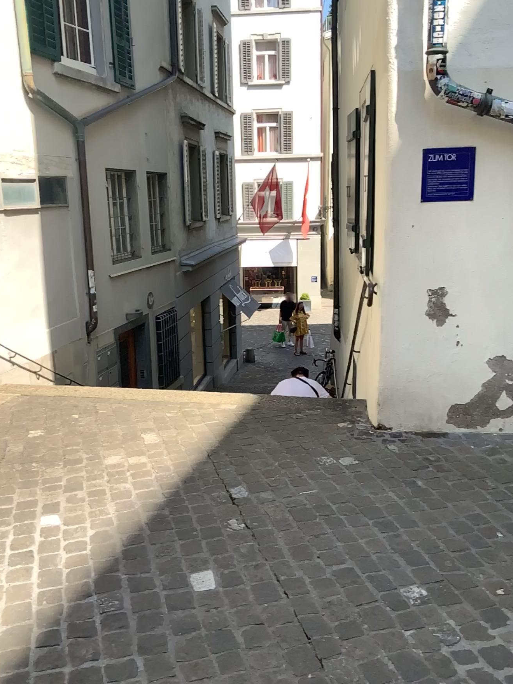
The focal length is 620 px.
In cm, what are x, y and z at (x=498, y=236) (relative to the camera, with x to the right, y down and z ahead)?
(133, -58, 342)

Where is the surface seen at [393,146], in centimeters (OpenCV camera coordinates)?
(73, -105, 334)

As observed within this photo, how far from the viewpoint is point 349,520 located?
8.88ft

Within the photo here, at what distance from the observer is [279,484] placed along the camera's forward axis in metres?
3.04

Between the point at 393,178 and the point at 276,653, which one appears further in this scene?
the point at 393,178

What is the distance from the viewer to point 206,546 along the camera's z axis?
8.16 ft

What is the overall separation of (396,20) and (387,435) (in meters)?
2.27

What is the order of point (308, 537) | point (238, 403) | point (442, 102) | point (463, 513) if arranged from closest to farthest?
point (308, 537)
point (463, 513)
point (442, 102)
point (238, 403)

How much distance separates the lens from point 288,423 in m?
3.95

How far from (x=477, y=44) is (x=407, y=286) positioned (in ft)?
4.26

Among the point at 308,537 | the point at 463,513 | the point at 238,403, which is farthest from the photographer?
the point at 238,403

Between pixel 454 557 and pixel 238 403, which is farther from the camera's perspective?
pixel 238 403

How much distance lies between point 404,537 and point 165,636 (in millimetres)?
1078

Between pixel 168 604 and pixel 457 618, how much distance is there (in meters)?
0.98

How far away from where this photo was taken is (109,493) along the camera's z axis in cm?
293

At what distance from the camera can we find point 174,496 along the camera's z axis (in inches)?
114

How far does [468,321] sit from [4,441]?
9.16 ft

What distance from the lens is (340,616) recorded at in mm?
2097

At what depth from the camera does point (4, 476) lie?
3.15 metres

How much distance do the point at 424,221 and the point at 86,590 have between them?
2.49 metres

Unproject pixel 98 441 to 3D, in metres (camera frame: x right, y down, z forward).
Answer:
(-0.93, 0.58, 3.66)

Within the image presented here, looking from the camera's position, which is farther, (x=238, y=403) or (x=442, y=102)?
(x=238, y=403)

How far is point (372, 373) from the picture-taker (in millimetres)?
3698
